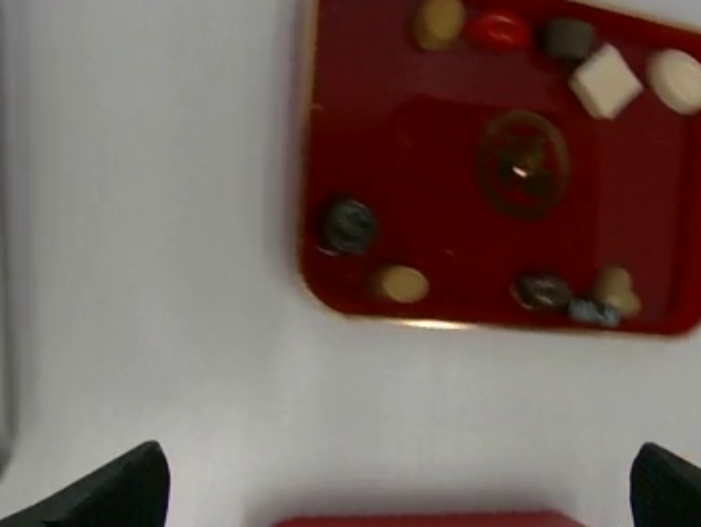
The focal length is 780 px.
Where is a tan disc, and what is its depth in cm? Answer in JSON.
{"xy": [442, 14], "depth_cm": 36.5}
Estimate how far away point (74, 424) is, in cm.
33.7
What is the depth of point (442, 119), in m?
0.383
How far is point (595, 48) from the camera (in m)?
0.401
